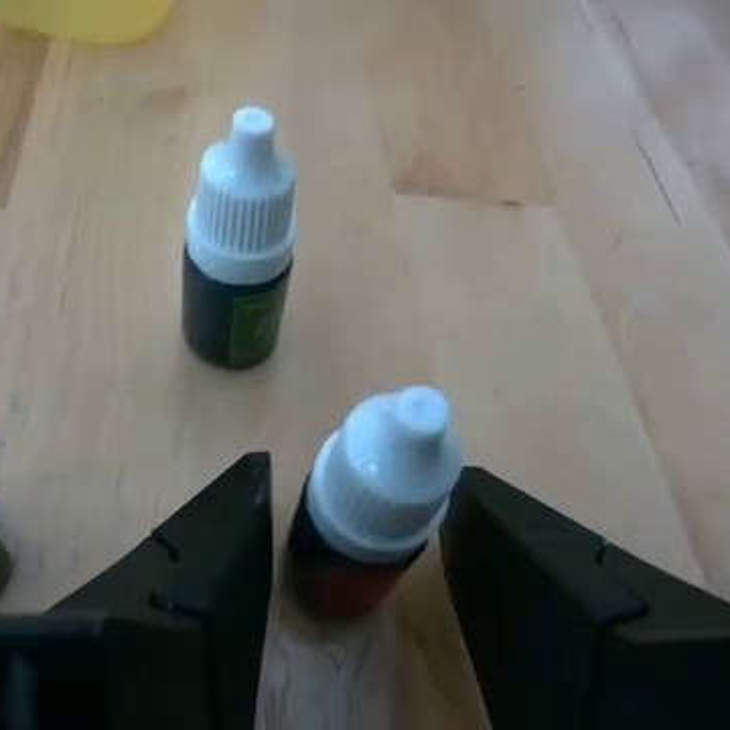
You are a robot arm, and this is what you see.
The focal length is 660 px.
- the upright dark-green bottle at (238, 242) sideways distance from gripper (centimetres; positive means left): +2.0
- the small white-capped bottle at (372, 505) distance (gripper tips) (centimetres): 3.4
